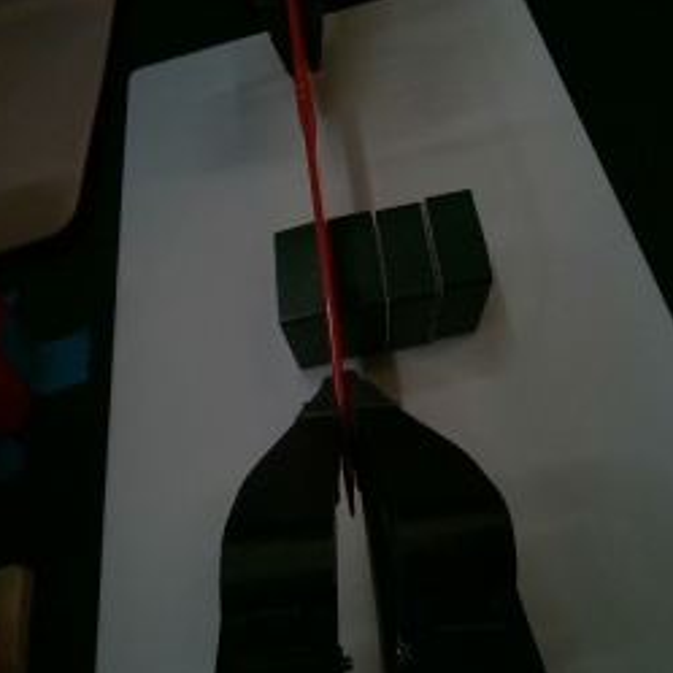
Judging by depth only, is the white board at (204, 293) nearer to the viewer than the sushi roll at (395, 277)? no
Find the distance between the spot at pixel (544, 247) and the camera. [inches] 8.6 in
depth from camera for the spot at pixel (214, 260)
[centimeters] 23.5 cm
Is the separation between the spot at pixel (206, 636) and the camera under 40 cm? yes
